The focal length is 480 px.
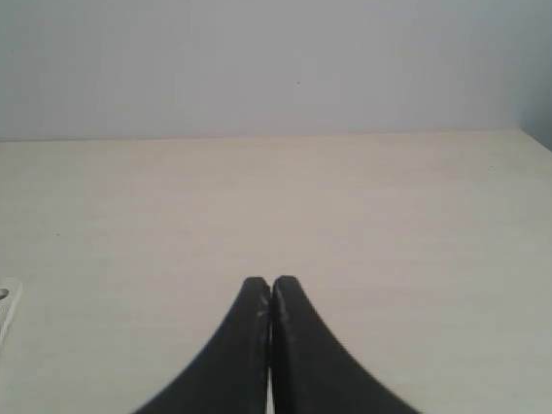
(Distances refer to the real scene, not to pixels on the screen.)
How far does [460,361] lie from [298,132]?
1.324 feet

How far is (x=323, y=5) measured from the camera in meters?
0.59

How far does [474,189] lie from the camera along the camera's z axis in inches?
22.57

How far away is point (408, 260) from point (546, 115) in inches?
16.03

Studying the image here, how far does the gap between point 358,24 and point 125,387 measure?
0.49 meters

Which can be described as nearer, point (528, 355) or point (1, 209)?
point (528, 355)

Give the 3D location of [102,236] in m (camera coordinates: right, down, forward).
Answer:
(-0.172, 0.029, 0.476)

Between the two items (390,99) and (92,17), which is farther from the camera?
(390,99)

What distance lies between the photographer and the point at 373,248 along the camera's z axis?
0.47m

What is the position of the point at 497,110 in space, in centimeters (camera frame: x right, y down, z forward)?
(31.7, -13.9, 69.1)

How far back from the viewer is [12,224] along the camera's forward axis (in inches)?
19.32

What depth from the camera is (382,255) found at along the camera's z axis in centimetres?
46.3

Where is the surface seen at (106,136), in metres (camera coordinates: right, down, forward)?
(-0.239, -0.100, 0.670)

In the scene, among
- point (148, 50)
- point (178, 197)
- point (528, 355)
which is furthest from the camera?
point (148, 50)

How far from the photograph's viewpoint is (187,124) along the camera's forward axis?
2.192 ft

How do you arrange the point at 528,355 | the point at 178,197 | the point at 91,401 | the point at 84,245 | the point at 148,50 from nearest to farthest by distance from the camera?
the point at 91,401, the point at 528,355, the point at 84,245, the point at 178,197, the point at 148,50

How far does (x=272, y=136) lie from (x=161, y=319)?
365 millimetres

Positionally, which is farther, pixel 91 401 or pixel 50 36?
pixel 50 36

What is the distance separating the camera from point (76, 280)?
16.63 inches

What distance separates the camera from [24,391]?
0.33 metres

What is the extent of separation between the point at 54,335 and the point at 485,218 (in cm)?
42.8

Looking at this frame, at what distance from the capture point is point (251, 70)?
2.063ft

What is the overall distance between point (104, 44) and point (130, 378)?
43.2 cm
